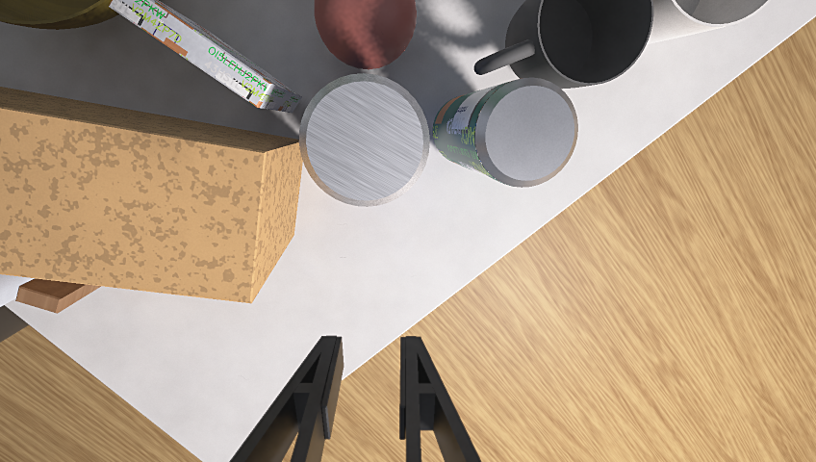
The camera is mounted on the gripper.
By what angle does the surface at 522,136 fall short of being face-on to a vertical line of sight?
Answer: 0°
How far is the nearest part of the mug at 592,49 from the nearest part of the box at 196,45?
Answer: 4.9 inches
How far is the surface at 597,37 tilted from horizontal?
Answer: 83°
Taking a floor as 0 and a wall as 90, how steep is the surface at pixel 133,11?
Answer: 0°
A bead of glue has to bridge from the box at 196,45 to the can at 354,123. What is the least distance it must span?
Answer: 0.8 inches
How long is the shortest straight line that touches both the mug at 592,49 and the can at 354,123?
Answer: 2.2 inches
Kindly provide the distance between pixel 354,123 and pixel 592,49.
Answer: 8.7 inches
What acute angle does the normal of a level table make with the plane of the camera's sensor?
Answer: 74°
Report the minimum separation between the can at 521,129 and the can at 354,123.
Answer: 0.8 inches
